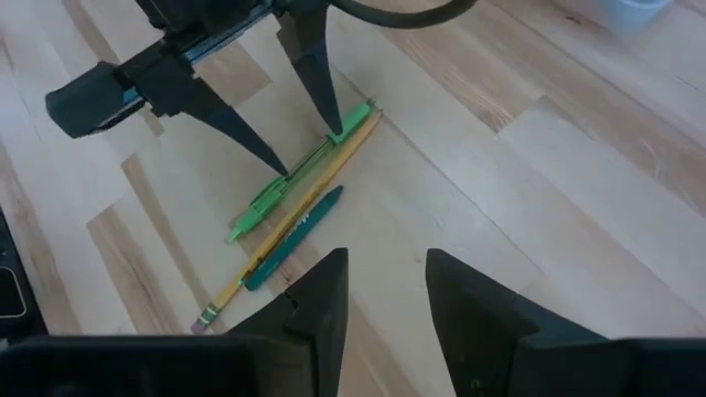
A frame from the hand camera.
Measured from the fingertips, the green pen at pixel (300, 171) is 15 cm away.
